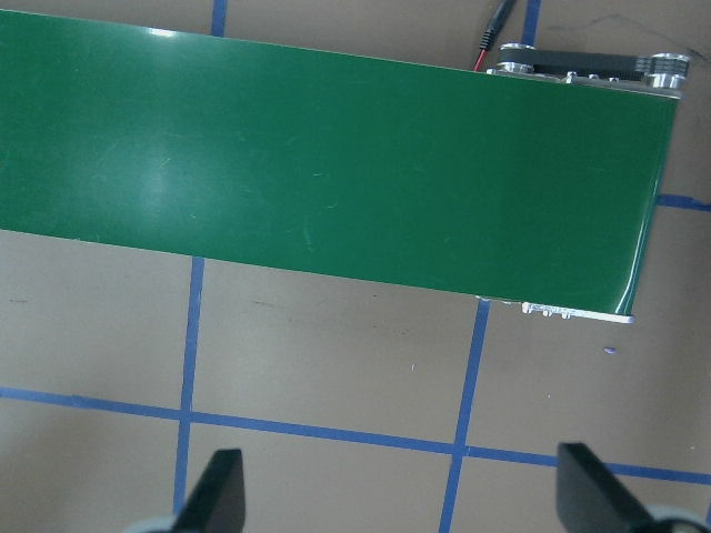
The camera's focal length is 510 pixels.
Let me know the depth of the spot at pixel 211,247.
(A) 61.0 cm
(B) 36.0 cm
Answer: B
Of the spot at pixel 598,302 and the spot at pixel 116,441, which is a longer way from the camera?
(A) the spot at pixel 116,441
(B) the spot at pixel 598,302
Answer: A
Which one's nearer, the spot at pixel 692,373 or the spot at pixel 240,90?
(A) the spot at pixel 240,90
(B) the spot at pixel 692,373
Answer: A
